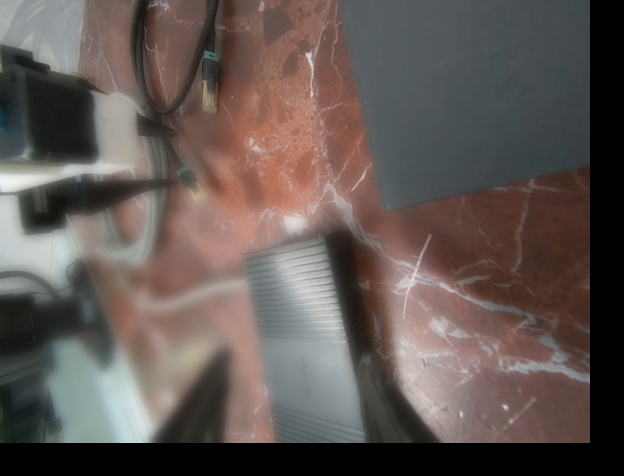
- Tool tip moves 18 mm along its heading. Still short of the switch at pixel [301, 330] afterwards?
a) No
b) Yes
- b
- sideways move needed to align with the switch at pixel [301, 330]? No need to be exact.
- right by 8 mm
